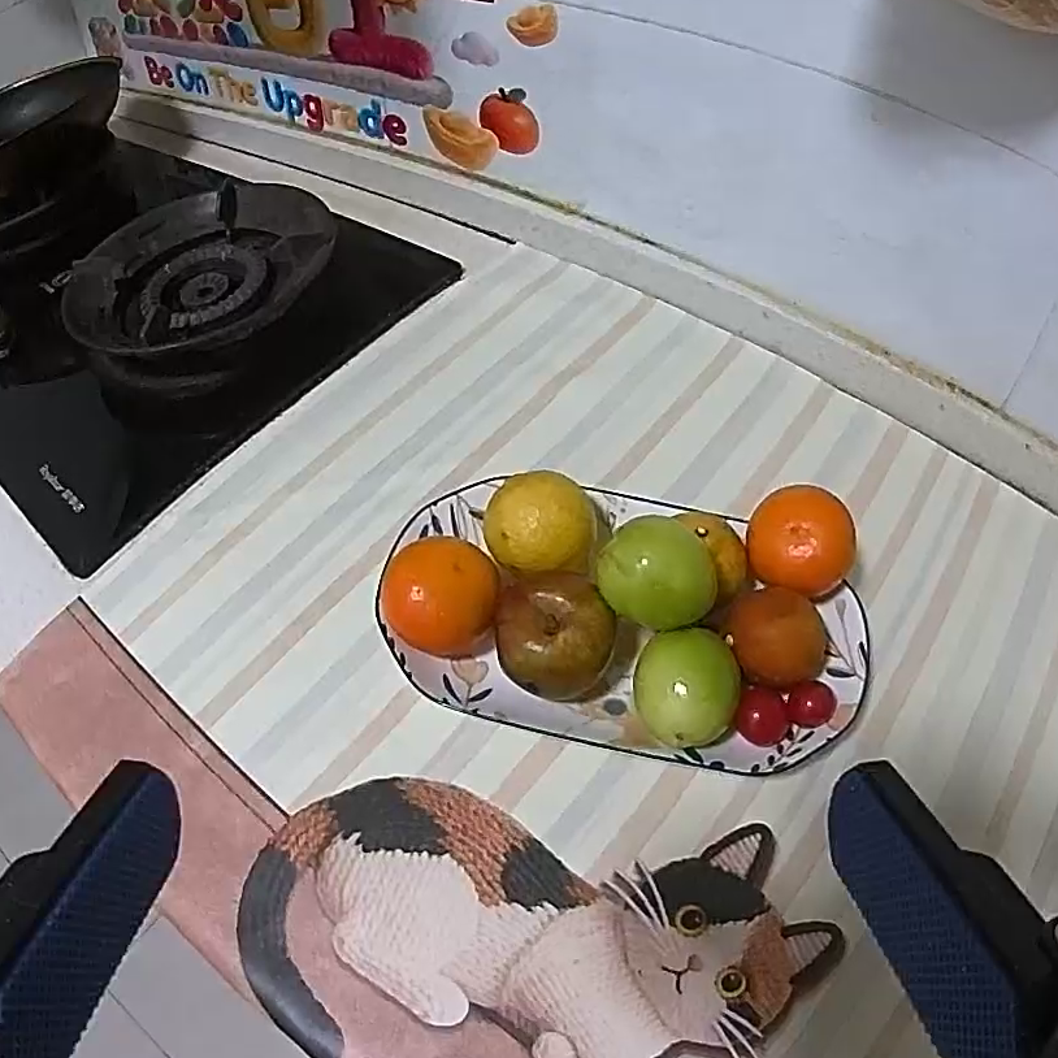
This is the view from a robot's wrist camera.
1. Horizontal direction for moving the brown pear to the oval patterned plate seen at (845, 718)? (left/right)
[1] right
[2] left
[1] right
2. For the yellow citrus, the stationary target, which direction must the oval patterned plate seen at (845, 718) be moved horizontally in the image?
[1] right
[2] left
[2] left
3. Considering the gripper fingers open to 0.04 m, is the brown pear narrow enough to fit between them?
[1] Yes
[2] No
[2] No
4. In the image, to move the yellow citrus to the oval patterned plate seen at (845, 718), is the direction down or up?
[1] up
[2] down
[2] down
